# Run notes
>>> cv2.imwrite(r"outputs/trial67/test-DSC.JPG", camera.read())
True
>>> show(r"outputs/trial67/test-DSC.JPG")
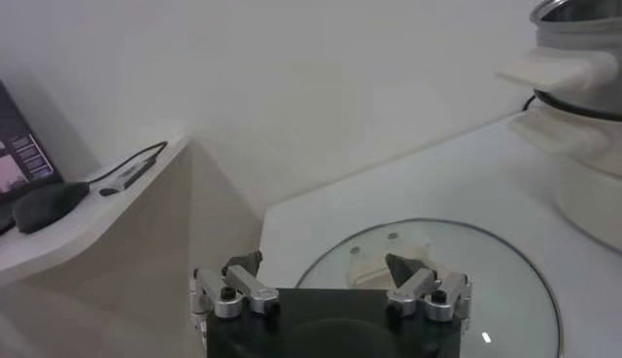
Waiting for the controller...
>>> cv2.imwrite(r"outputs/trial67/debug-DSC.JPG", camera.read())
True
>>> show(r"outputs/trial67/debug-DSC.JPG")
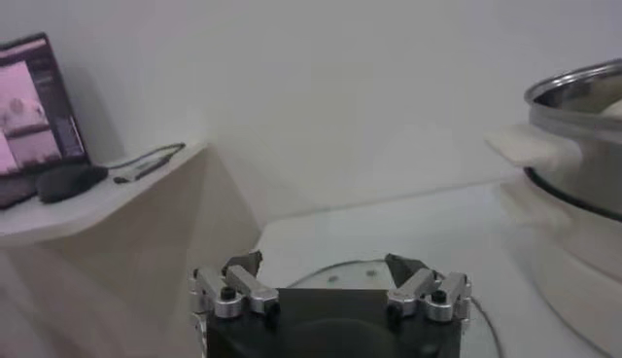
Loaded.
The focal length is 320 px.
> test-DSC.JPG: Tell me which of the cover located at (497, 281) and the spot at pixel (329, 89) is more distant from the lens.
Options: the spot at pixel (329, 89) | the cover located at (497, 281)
the spot at pixel (329, 89)
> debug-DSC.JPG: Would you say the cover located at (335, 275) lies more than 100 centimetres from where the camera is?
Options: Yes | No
No
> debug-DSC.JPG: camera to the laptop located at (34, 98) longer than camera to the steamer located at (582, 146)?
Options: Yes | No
Yes
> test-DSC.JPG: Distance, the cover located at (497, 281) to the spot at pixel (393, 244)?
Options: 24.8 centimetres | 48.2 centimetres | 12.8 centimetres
12.8 centimetres
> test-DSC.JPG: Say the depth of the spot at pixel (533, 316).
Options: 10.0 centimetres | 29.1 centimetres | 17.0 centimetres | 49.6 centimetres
29.1 centimetres
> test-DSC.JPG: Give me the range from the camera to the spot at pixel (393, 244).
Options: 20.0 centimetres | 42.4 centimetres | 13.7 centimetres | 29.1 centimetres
42.4 centimetres
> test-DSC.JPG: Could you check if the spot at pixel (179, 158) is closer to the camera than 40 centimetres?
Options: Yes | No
No
